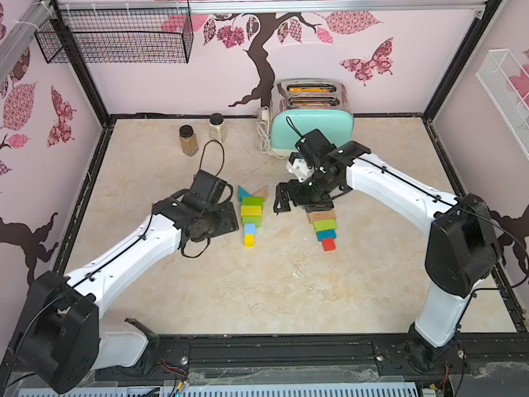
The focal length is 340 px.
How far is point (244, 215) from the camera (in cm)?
97.0
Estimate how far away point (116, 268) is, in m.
0.47
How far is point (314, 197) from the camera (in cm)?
76.1
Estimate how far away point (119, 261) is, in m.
0.48
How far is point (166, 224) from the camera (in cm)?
56.7
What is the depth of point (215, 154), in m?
1.13
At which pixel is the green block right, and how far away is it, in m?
(318, 225), 0.960 m
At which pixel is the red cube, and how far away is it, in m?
(329, 244), 0.927 m
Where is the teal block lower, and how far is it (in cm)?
(322, 235), 94.3 cm
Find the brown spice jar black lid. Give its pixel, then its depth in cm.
(190, 148), 109.6 cm
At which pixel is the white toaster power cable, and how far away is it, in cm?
(264, 141), 108.1 cm
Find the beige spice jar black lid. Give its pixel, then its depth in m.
(217, 124), 1.096 m
